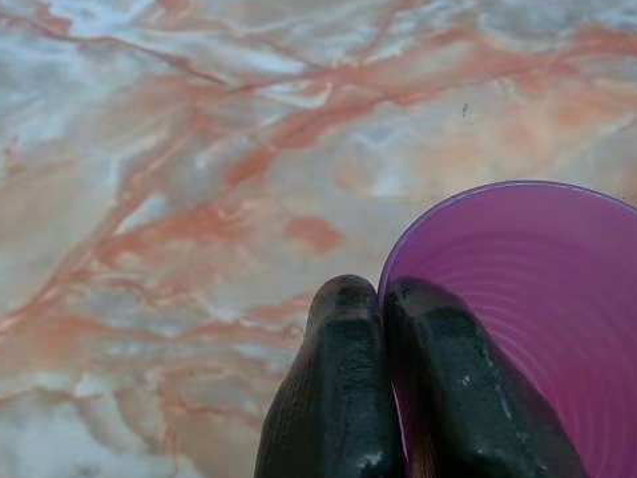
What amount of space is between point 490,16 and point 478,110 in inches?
4.46

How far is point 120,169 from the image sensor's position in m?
0.267

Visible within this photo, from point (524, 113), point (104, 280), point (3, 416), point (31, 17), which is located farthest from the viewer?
point (31, 17)

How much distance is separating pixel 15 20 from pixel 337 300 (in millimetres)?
399

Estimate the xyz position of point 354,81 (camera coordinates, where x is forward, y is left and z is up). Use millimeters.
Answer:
(314, -21, 91)

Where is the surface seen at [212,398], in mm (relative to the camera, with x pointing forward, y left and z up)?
(181, 36, -55)

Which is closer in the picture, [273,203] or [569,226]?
[569,226]

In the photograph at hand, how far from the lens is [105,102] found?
308mm

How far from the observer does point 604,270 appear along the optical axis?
0.426ft

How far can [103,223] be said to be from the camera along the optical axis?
0.792ft

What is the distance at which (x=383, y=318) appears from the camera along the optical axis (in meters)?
0.092

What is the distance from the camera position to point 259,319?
20.3 centimetres

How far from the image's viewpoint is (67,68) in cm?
33.5

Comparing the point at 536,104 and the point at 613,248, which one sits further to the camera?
the point at 536,104

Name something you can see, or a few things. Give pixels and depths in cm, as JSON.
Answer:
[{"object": "purple plastic cup", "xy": [577, 368], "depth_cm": 13.7}]

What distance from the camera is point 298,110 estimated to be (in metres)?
0.295

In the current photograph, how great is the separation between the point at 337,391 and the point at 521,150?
23.6 cm

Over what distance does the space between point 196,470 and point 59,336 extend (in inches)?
3.06
